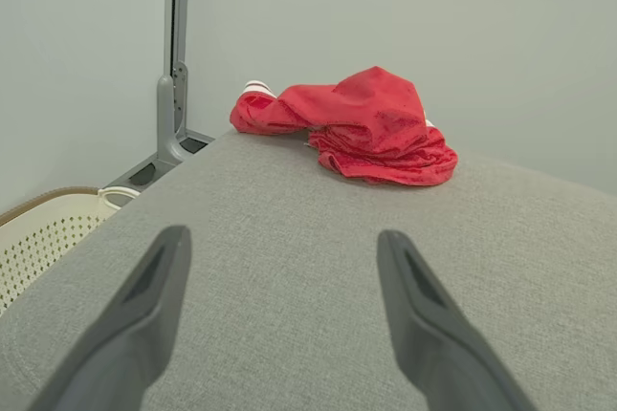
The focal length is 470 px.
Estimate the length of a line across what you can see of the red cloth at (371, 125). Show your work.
Real size ≈ 19.2 cm
Opposite edges: (286, 89), (456, 162)
Size in the image = √((456 - 286)² + (162 - 89)²) = 185 px
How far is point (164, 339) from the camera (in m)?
0.085
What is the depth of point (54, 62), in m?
0.677
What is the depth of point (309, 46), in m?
0.937
